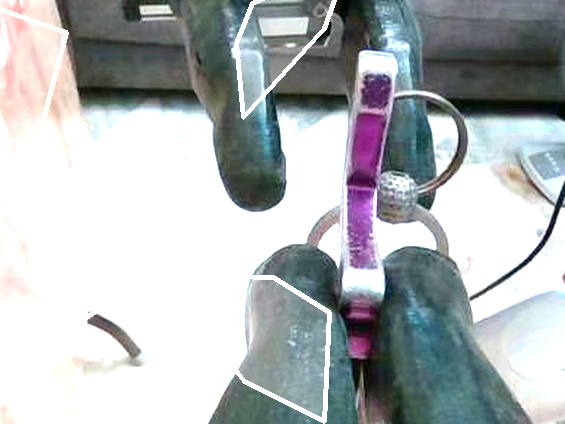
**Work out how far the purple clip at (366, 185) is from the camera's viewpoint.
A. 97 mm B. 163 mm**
A.

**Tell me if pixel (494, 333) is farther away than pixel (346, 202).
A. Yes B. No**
A.

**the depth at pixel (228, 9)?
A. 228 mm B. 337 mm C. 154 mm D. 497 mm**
C.

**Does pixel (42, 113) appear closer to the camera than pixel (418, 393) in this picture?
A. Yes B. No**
B.

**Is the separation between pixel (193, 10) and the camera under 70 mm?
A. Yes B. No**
B.

